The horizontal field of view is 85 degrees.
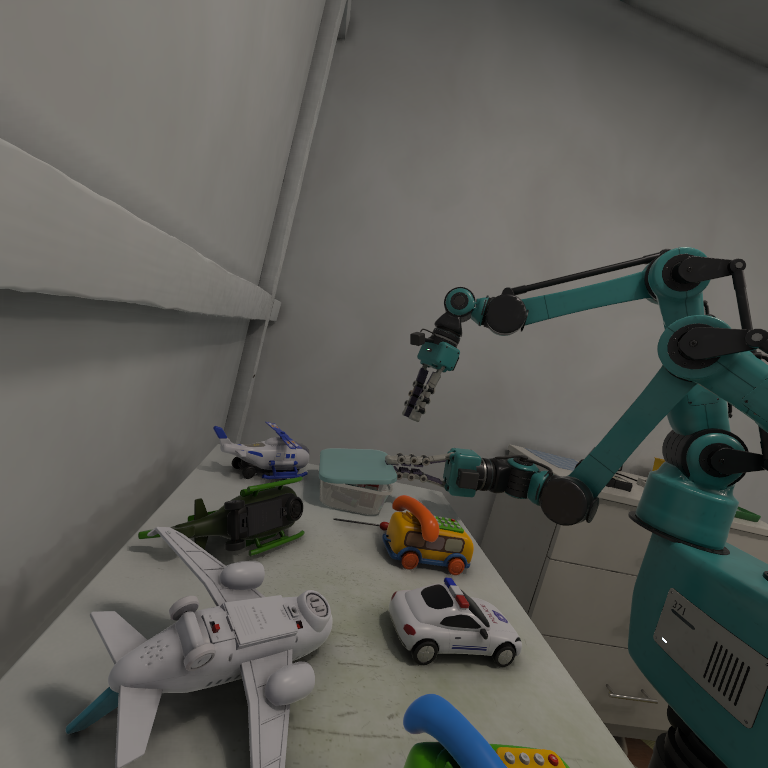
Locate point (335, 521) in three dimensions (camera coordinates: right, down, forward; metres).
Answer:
(-0.078, 0.220, 0.670)

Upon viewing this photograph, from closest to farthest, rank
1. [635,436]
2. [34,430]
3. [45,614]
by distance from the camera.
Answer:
[34,430], [45,614], [635,436]

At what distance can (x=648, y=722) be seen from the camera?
4.426ft

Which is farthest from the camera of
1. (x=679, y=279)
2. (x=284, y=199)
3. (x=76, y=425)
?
(x=284, y=199)

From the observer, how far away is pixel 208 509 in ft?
1.966

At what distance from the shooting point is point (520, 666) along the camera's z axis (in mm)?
448

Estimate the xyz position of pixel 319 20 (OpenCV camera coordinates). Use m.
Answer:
(-0.168, -0.947, 1.091)

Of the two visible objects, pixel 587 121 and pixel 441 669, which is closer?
pixel 441 669

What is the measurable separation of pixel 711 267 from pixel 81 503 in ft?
3.374

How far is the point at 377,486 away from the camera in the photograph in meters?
0.752

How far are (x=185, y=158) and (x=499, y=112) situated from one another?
1.321 m

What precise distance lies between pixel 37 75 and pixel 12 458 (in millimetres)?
271

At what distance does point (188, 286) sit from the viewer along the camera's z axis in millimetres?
493

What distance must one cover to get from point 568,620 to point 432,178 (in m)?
1.483

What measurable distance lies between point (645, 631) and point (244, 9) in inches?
47.19

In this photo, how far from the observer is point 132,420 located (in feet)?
1.782

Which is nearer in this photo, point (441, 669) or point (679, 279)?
point (441, 669)

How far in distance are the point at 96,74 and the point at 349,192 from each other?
46.50 inches

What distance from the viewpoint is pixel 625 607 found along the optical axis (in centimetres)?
127.8

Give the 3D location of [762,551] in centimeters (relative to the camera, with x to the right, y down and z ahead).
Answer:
(119.4, 52.8, 132.1)

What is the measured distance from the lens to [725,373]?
2.021ft

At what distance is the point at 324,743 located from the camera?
308 mm

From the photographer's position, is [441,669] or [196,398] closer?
[441,669]
